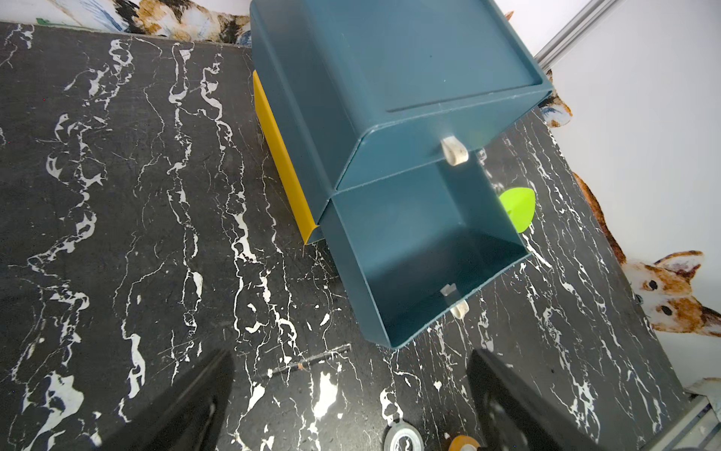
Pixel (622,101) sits 20.8 inches from the camera.
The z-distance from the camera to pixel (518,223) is 18.1 inches.
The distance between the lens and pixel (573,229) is 20.1 inches.
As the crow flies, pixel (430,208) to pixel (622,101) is 21.7 inches.
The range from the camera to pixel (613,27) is 20.6 inches.
